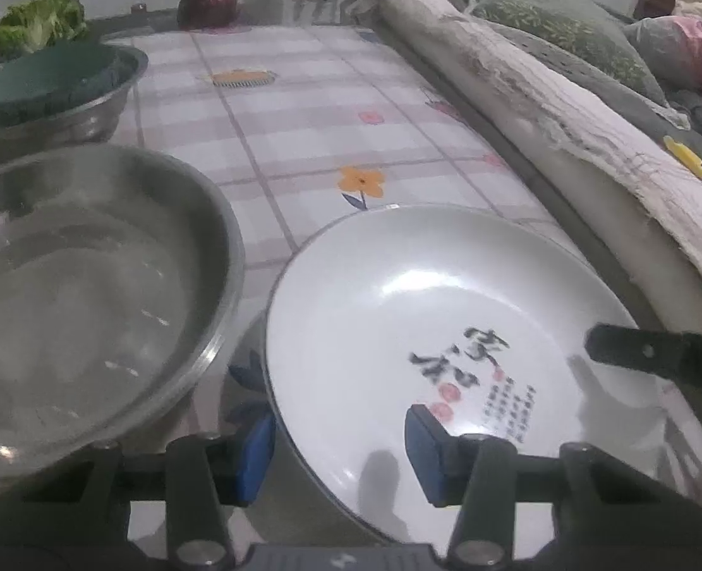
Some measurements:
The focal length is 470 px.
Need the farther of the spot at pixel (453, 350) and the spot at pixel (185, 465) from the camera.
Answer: the spot at pixel (453, 350)
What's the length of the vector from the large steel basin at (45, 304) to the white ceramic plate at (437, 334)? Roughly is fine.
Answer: approximately 191 mm
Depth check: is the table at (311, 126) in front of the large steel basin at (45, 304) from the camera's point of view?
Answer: nope
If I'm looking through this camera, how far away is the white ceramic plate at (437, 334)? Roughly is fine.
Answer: approximately 205 mm
